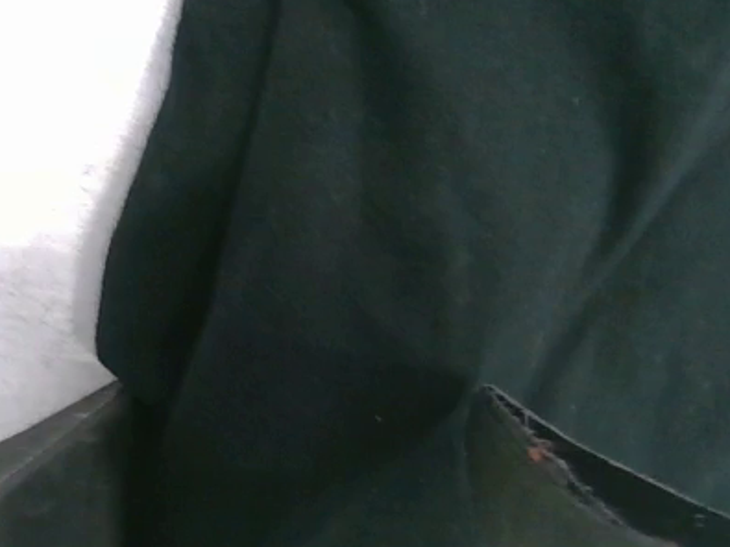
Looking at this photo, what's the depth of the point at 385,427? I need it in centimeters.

15.4 centimetres

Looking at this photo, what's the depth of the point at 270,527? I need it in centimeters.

15.0 centimetres

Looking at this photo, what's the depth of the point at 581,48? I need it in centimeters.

14.8 centimetres

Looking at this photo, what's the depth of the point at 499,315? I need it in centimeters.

15.5 centimetres

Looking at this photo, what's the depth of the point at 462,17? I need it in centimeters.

13.6 centimetres

